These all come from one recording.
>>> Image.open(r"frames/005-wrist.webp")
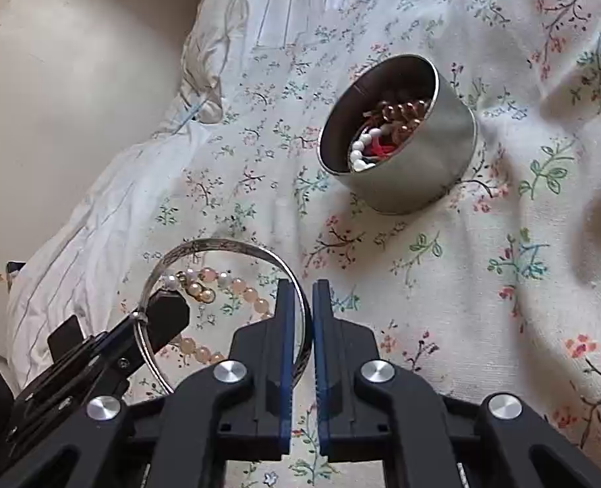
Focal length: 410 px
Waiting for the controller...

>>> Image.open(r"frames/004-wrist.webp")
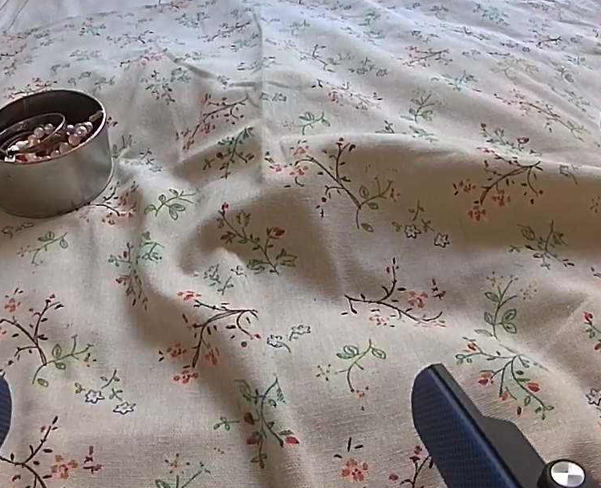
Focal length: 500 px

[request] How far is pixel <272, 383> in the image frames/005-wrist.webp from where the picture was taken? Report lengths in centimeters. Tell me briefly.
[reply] Estimated at 8.8cm.
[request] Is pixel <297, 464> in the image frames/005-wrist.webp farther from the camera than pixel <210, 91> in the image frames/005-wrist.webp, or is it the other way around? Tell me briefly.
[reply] Pixel <210, 91> in the image frames/005-wrist.webp is farther.
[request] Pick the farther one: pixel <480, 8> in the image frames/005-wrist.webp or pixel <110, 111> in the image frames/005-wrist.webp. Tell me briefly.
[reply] pixel <110, 111> in the image frames/005-wrist.webp
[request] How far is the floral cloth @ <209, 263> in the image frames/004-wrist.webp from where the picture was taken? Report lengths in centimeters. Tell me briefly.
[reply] Approximately 26.8cm.
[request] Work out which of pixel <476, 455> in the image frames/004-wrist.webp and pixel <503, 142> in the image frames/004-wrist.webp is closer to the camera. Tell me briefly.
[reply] pixel <476, 455> in the image frames/004-wrist.webp
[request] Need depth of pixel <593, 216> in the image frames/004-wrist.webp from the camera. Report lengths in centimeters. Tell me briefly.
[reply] Roughly 27.1cm.
